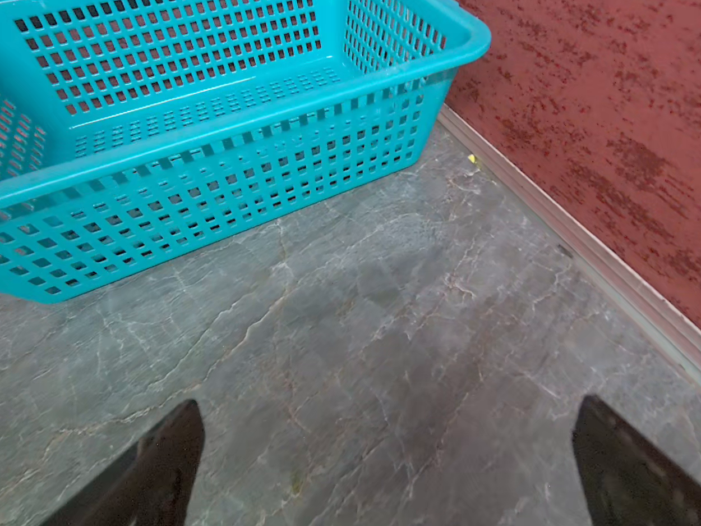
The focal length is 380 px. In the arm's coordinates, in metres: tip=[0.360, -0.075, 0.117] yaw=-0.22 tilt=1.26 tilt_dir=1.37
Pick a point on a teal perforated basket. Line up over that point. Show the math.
Teal perforated basket: at (199, 195)
Where the gripper would land: (397, 512)
Offset right in the picture ≈ -0.113 m
Offset up in the picture ≈ 0.134 m
Picture right, in the arm's axes = (cos(yaw), sin(yaw)) = (cos(-0.22), sin(-0.22)) = (0.976, -0.218)
Picture up, in the arm's axes = (-sin(yaw), cos(yaw)) = (0.218, 0.976)
Move = offset right × picture right + offset up × picture up = -0.113 × (0.976, -0.218) + 0.134 × (0.218, 0.976) = (-0.081, 0.155) m
Goal = tip + move = (0.360, -0.075) + (-0.081, 0.155) = (0.279, 0.080) m
Distance to move = √((-0.081)² + 0.155²) = 0.175 m
Already lined up (within 0.02 m)? 0.175 ≥ 0.02, so no
